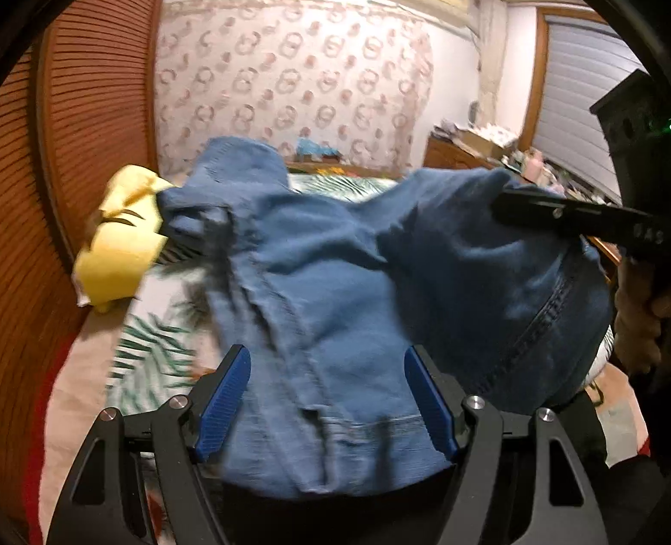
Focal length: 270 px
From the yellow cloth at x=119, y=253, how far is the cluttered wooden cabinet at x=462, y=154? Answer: roughly 2116mm
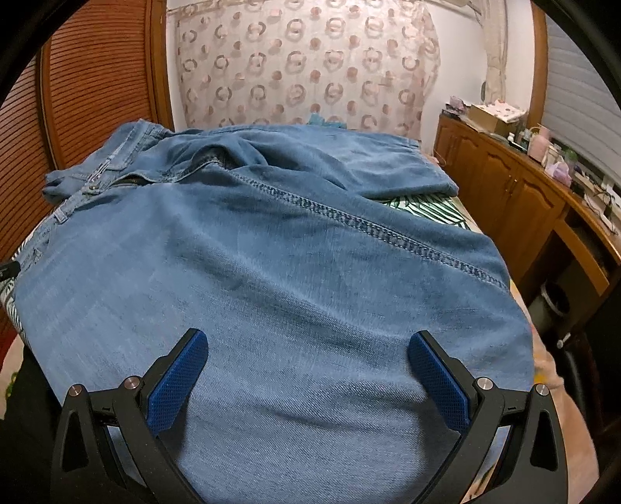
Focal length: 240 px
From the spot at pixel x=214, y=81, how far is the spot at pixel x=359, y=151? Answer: roughly 2078mm
